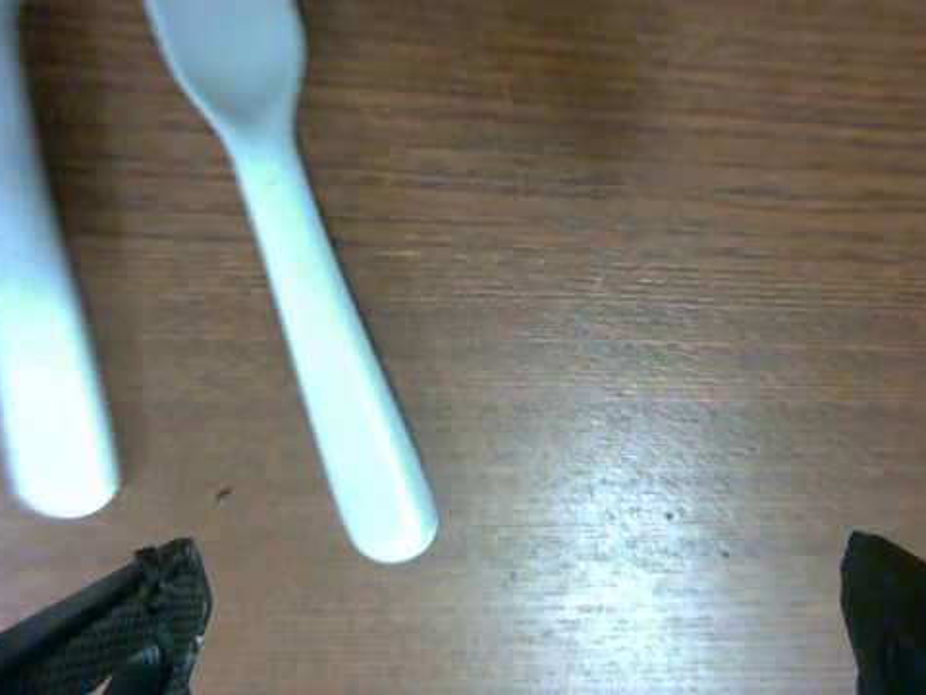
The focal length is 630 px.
the pale plastic spoon at 47,402 horizontal side vs hand: left
end effector approach distance the pale plastic spoon at 47,402: 4.3 cm
the pale plastic spoon at 47,402 above/below tool axis (wrist cam): up 0.5 cm
